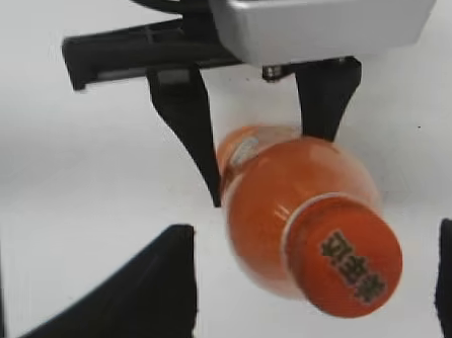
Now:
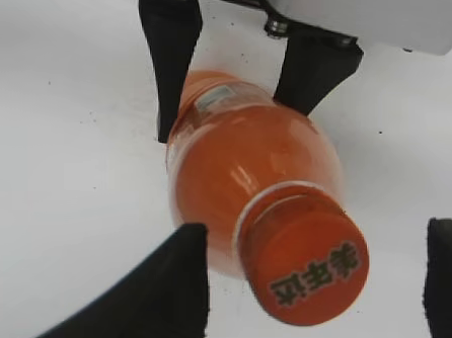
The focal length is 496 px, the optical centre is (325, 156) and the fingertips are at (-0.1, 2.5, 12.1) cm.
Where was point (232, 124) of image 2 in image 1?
[259, 167]
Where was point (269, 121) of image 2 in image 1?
[288, 154]
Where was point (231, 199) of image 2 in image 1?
[271, 228]
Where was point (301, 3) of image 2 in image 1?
[266, 51]
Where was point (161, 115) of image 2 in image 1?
[207, 184]
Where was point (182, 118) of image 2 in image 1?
[224, 179]
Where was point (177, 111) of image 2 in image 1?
[219, 175]
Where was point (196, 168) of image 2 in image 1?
[238, 214]
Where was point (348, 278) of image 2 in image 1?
[382, 268]
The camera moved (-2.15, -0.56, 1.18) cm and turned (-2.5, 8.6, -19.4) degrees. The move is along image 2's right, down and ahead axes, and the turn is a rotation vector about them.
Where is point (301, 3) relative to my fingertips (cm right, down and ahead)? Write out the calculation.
Same point in image 1: (266, 51)
Lens distortion: small
With the camera's turn undone = (266, 51) rotated by (2.5, -8.6, 19.4) degrees = (233, -1)
Disparity in x = 233 − 301 = -68 px
Pixels from centre = 233 − 325 = -92 px
Depth = (focal length × move right − pixels from centre × move ahead) / disparity = (496 × (-2.15) − (-92) × 1.18) / (-68) = (-1066.4 − (-108.56)) / (-68) = -957.84 / (-68) = 14.1 cm
Right of the camera = (x − centre x) × depth / focal length = (301 − 325) × 14.1 / 496 = -0.7 cm
Down from the camera = (y − centre y) × depth / focal length = (3 − 156) × 14.1 / 496 = -4.3 cm
Offset = (right, down, depth) − fingertips = (-0.7, -4.3, 14.1) − (-0.1, 2.5, 12.1) = (-0.6, -6.8, 2.0) cm
Would the fingertips close on that exact spot? no
